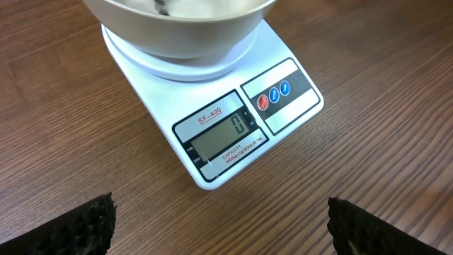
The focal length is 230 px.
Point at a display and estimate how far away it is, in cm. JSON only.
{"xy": [230, 130], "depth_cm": 19.9}
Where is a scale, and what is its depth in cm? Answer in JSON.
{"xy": [228, 101], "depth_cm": 20.5}
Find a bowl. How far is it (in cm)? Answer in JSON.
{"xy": [175, 37], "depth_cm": 13.9}
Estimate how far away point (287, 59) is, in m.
0.23
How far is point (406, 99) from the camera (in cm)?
27.9
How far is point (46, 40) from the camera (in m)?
0.21
